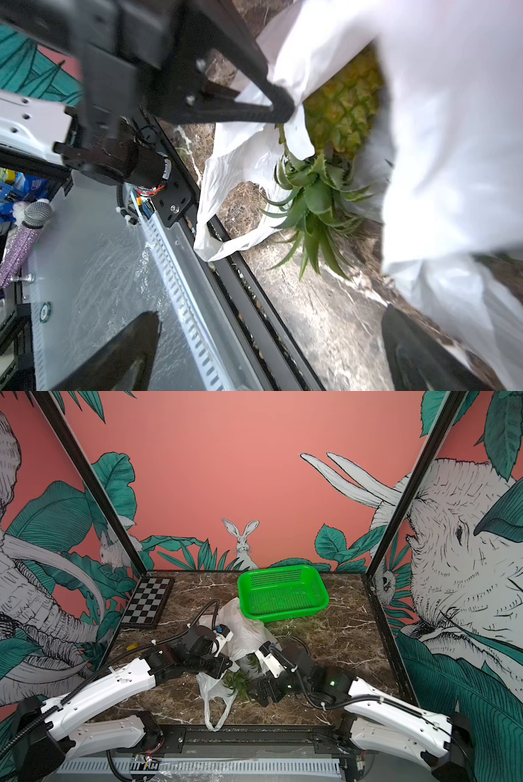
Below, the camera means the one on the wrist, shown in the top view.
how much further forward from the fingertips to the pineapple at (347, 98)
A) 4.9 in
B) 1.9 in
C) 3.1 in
A
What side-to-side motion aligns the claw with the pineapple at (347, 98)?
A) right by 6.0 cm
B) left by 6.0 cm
A
